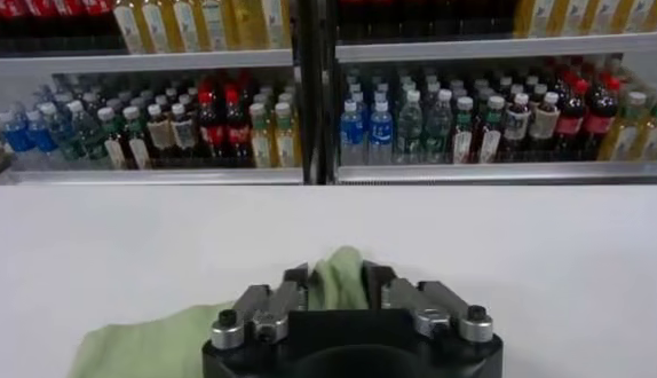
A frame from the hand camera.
What's the camera depth reading for the surface at 185,34? Use mm. No need to be exact.
933 millimetres
What's the camera depth reading for the surface at 648,188? Use mm. No need to be exact.
278 millimetres
What's the camera depth reading for the surface at 355,156? Use mm. No need to be exact.
1043 millimetres
